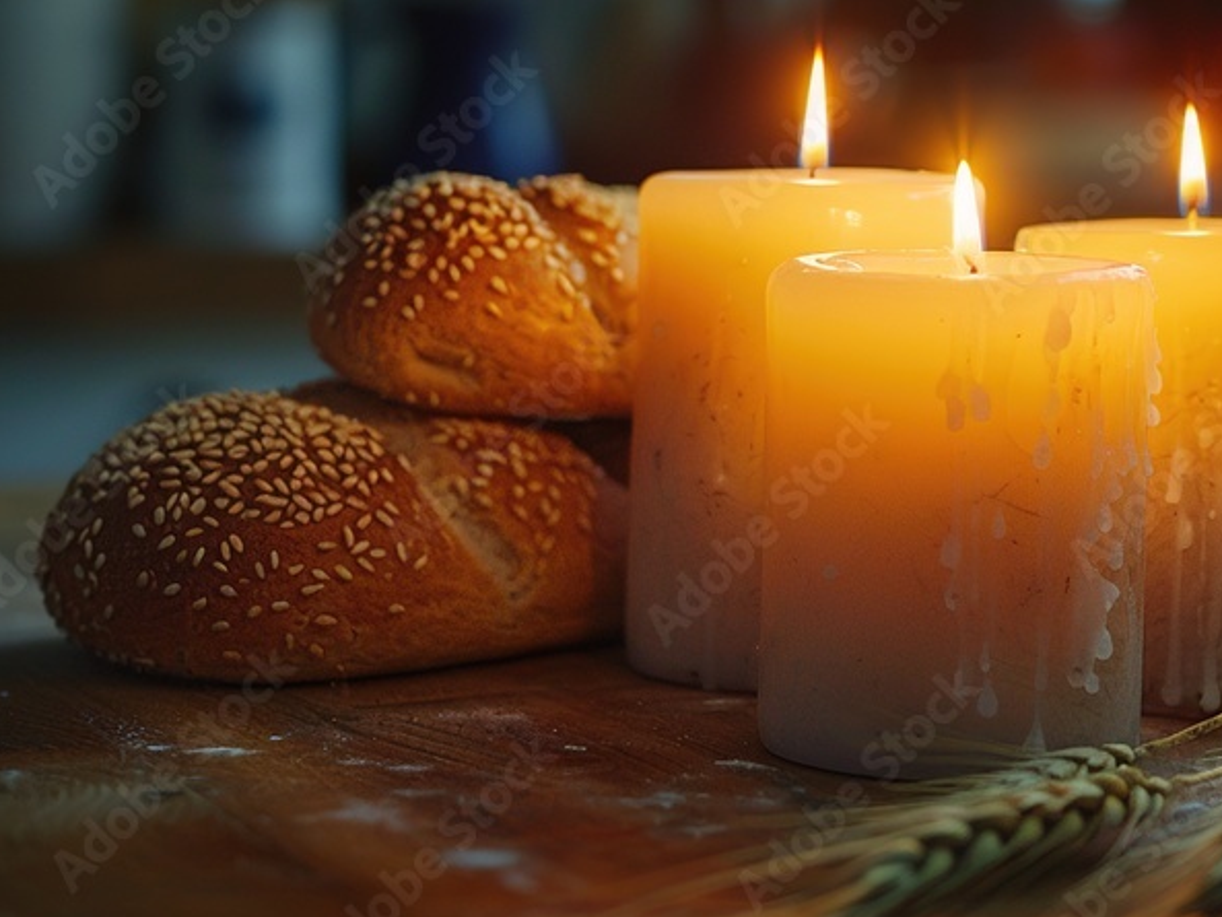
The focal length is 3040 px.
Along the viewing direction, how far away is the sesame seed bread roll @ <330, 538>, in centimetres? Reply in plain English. From where the picture was taken, the sesame seed bread roll @ <330, 538> is about 68.6 centimetres away.
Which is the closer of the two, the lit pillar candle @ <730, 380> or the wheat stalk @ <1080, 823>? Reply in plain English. The nearer to the camera, of the lit pillar candle @ <730, 380> and the wheat stalk @ <1080, 823>, is the wheat stalk.
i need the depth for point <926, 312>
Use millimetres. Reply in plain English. Point <926, 312> sits 606 millimetres from the camera.
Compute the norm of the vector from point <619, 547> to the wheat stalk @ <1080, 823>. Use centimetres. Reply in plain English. Point <619, 547> and the wheat stalk @ <1080, 823> are 20.3 centimetres apart.
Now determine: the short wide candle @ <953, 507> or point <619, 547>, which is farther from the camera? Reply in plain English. Between the short wide candle @ <953, 507> and point <619, 547>, the one lying at greater depth is point <619, 547>.
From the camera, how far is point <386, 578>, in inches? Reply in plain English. The camera is separated from point <386, 578> by 27.1 inches.
